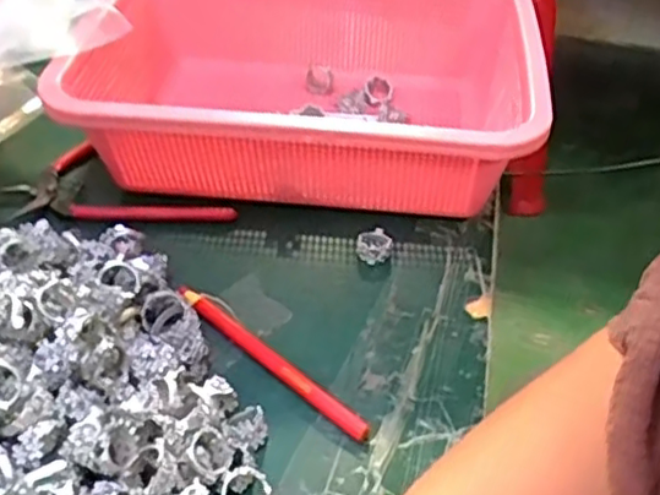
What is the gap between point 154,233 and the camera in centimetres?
47.4

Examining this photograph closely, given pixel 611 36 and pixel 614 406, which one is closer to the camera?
pixel 614 406

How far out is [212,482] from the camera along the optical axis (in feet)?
1.12

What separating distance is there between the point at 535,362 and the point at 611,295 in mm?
260

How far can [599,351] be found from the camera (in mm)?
323

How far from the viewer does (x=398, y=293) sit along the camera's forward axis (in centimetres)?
44.4

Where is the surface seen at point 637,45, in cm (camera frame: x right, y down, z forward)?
(87.7, -57.5, 212.1)

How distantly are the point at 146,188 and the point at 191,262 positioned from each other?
0.07m

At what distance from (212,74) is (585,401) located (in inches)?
16.66

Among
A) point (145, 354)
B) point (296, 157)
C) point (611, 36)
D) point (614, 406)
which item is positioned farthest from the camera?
point (611, 36)

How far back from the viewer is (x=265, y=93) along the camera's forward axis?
0.61 m

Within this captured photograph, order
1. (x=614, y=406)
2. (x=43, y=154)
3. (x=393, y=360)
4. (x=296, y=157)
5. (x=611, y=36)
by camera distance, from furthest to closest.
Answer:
(x=611, y=36) → (x=43, y=154) → (x=296, y=157) → (x=393, y=360) → (x=614, y=406)

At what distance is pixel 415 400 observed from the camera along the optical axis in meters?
0.39

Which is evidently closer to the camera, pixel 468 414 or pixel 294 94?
pixel 468 414

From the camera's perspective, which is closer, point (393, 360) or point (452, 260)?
point (393, 360)

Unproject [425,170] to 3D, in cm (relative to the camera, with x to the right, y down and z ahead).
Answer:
(5.6, -4.5, 44.5)

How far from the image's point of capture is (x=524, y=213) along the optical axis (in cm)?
160.2

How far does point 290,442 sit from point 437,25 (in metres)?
0.37

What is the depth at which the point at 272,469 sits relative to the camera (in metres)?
0.36

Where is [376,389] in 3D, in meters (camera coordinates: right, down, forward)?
(0.024, 0.074, 0.397)

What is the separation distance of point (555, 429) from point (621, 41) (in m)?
2.06

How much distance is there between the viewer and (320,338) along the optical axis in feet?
1.38

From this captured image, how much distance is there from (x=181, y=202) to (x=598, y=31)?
1.88 metres
